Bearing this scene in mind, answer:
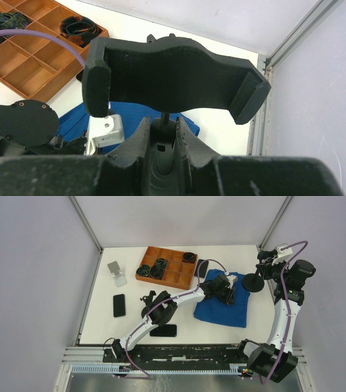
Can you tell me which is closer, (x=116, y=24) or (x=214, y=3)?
(x=214, y=3)

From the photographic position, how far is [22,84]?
0.462 meters

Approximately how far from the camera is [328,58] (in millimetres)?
390

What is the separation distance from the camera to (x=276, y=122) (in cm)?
50.5

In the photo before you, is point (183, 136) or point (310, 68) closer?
point (183, 136)

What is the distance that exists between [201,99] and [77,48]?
48.6 centimetres

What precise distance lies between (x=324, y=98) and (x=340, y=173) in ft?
0.452

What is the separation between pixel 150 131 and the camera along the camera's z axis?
0.396 feet

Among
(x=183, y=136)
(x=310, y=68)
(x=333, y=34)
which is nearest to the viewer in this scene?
(x=183, y=136)

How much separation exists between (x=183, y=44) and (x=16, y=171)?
0.215 feet

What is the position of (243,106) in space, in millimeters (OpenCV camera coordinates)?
(32, 4, 89)

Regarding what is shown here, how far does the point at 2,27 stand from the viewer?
0.456 metres

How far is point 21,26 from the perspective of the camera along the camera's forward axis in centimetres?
48.1

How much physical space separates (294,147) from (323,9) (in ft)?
1.018

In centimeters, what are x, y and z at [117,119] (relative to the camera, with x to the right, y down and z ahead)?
(-8.1, 3.2, 28.0)

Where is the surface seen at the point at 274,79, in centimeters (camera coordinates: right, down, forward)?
(30.5, -5.6, 59.0)

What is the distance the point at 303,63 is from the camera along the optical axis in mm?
467

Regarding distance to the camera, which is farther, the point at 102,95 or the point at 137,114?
the point at 137,114

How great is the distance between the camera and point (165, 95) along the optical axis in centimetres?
8.9

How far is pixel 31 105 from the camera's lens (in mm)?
217

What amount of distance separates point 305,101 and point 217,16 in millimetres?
315

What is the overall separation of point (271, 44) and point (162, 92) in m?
0.594

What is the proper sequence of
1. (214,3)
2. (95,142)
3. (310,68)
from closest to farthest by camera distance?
(95,142), (310,68), (214,3)
